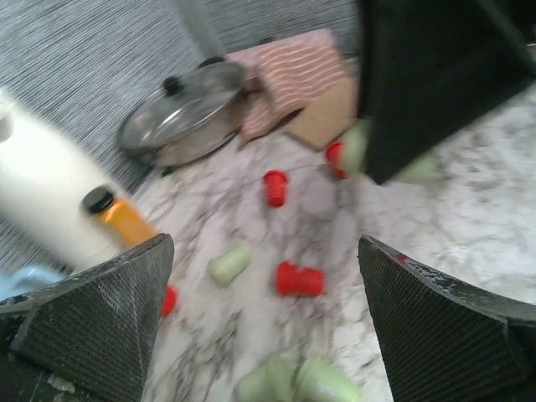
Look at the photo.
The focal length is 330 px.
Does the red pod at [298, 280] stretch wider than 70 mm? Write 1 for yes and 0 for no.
0

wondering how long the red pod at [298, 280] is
4.6 cm

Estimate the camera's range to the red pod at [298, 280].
31.4 cm

